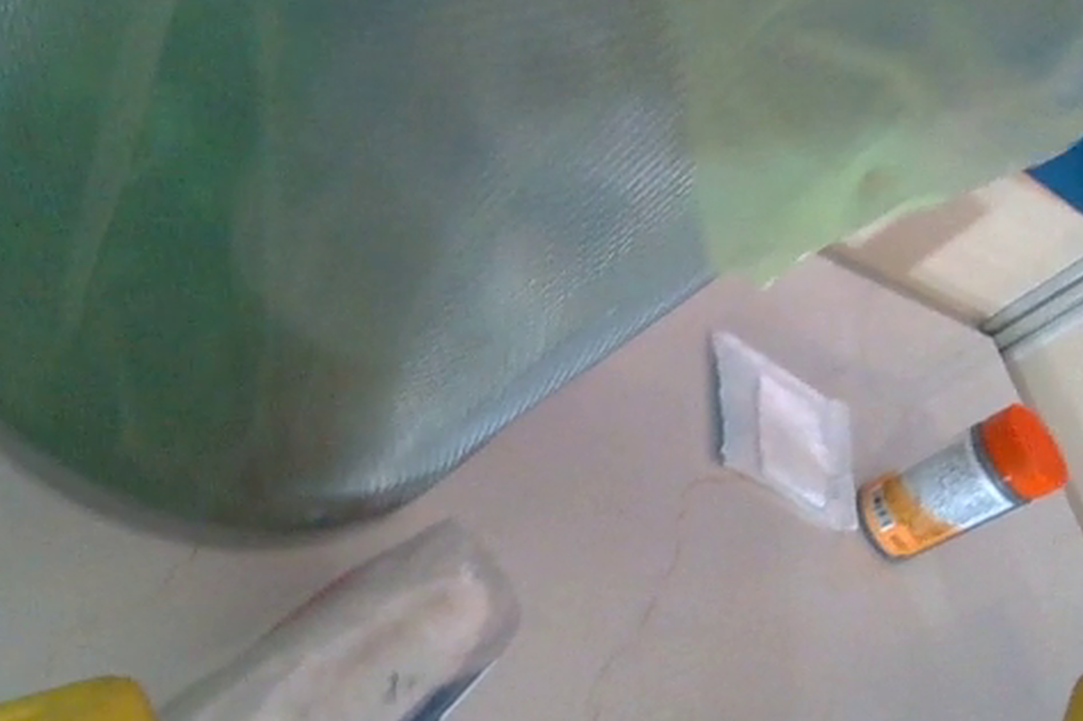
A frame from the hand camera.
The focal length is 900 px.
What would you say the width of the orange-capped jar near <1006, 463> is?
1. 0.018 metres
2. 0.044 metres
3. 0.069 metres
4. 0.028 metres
2.
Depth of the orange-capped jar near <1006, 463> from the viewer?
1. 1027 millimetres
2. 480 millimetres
2.
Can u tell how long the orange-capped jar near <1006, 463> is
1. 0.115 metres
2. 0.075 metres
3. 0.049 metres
1.
